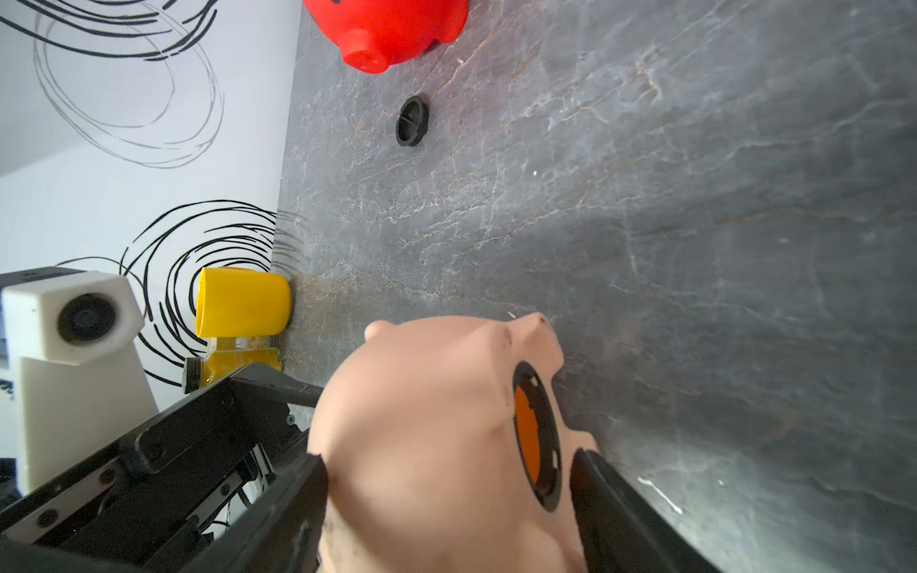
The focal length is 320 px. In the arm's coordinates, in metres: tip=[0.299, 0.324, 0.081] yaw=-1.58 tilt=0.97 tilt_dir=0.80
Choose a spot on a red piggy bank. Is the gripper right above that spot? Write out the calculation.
Red piggy bank: at (383, 32)
Spot straight below the gripper: (466, 471)
Error right in the image ≈ -0.085 m
Error up in the image ≈ 0.208 m
Image right, in the arm's axes = (cos(yaw), sin(yaw)) = (cos(-1.58), sin(-1.58)) = (-0.009, -1.000)
Image up, in the arm's axes = (-sin(yaw), cos(yaw)) = (1.000, -0.009)
Move = error right × image right + error up × image up = -0.085 × (-0.009, -1.000) + 0.208 × (1.000, -0.009) = (0.209, 0.083) m
Goal = tip + move = (0.299, 0.324) + (0.209, 0.083) = (0.508, 0.407) m
Distance to move = √(0.209² + 0.083²) = 0.225 m
Lined up (within 0.02 m)? 0.225 ≥ 0.02, so no
